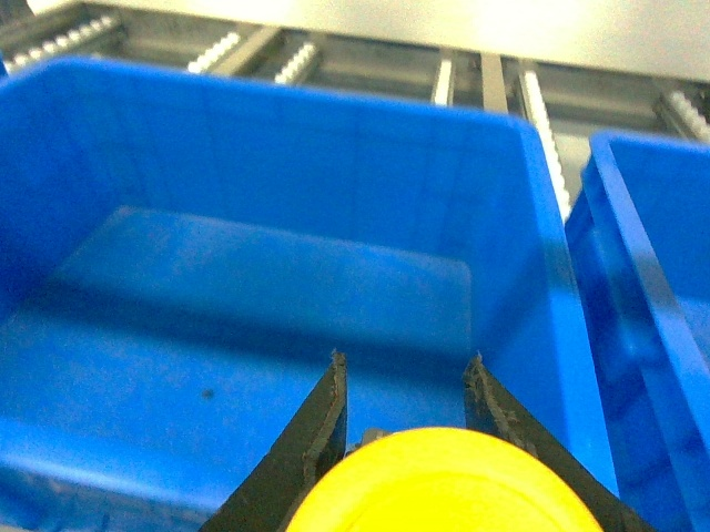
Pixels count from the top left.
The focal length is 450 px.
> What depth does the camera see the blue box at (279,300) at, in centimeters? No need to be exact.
Roughly 42 cm.
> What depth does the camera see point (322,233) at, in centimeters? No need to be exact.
Roughly 47 cm.
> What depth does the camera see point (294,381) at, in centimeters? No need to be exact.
Roughly 37 cm.
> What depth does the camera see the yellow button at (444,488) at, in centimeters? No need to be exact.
Roughly 6 cm.
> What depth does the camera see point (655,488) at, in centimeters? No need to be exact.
Roughly 21 cm.
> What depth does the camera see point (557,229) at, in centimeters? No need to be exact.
Roughly 27 cm.
